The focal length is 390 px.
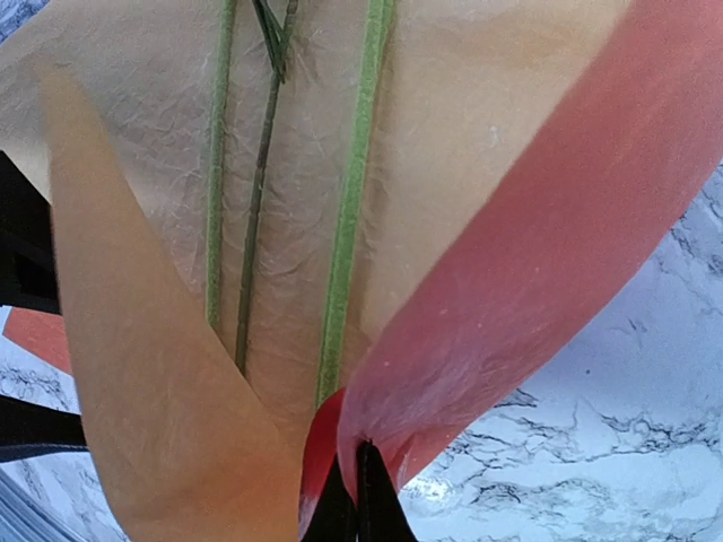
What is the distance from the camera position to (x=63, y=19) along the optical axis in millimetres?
230

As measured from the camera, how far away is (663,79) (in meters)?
0.17

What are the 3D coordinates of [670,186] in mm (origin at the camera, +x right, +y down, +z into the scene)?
(177, -45, 163)

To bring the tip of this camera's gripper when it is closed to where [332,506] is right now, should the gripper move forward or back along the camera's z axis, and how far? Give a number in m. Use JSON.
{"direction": "back", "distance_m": 0.027}

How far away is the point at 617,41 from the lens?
6.75 inches

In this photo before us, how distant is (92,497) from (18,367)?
0.11m

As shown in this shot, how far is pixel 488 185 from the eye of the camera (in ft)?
0.58

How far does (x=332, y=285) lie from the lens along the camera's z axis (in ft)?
0.60

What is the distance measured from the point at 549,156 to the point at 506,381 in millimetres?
113

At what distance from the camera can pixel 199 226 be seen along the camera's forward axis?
19.4 cm

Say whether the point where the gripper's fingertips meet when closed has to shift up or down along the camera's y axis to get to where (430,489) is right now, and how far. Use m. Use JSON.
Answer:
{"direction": "down", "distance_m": 0.058}

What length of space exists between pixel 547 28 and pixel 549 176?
0.310 ft

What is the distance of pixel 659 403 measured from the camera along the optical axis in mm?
156

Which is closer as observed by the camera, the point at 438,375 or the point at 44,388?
the point at 438,375

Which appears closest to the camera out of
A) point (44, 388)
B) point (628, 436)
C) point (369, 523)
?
point (369, 523)

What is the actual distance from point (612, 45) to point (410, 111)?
140mm

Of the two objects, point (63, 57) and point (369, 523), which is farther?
point (63, 57)

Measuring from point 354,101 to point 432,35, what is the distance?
2.36 inches

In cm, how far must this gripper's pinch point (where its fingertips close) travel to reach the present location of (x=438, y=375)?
8.2

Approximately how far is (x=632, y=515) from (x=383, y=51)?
29.8cm

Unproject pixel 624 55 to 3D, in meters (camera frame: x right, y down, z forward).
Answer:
(0.164, -0.128, 0.171)

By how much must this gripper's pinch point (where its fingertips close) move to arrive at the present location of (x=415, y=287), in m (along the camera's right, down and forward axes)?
(0.028, -0.043, 0.084)

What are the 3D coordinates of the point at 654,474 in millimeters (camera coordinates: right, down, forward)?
(171, 117, 152)

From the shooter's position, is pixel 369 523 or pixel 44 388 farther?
pixel 44 388

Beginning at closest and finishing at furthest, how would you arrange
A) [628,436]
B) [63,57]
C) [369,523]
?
1. [369,523]
2. [628,436]
3. [63,57]

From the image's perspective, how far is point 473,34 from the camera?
18.2 cm

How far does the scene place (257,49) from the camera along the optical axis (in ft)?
0.65
